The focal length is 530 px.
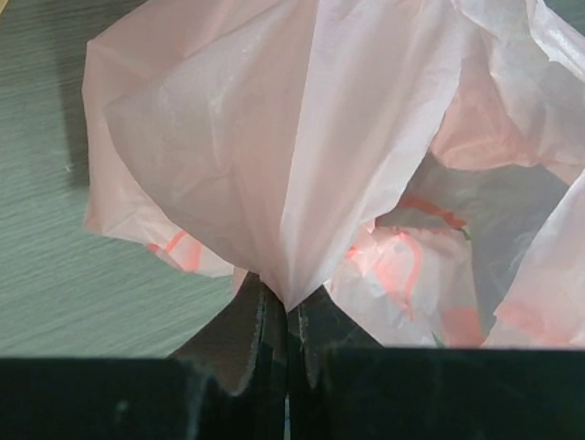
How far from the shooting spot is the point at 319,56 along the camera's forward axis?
125 mm

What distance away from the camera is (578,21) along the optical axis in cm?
49.0

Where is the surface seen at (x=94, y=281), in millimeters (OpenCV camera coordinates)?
(-128, 40, 345)

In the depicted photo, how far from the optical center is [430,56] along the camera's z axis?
14.2 centimetres

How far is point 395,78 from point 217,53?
46 millimetres

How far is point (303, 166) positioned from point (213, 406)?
80mm

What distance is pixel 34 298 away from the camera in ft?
1.079

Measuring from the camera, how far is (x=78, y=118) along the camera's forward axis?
30.3cm

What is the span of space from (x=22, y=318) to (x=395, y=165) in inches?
11.31

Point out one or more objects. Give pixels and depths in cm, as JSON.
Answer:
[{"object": "bag", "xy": [334, 103], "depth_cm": 12.4}]

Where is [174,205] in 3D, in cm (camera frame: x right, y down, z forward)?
(-3.1, -0.4, 13.9)

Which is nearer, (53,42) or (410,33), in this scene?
(410,33)

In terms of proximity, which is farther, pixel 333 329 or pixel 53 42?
pixel 53 42

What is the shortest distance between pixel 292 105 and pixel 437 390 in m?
0.097

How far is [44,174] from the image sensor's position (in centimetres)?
30.5

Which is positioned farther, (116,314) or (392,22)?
(116,314)

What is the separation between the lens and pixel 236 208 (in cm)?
12.5

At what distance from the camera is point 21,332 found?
33.2 centimetres
